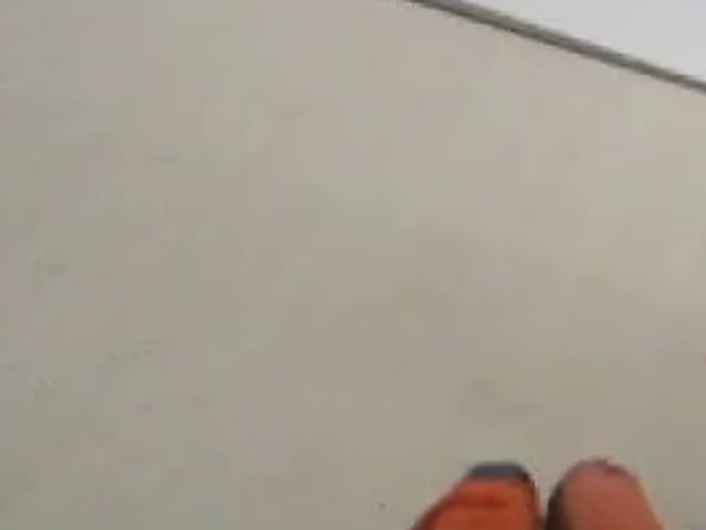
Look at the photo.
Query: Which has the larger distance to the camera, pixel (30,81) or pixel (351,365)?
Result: pixel (30,81)
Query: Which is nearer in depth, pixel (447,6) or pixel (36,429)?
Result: pixel (36,429)
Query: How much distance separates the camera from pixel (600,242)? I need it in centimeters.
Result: around 66.8 centimeters
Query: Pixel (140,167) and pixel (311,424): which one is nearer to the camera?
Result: pixel (311,424)
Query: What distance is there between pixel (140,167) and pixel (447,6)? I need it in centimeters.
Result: around 25.5 centimeters
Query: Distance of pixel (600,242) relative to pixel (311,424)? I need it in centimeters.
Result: around 19.7 centimeters
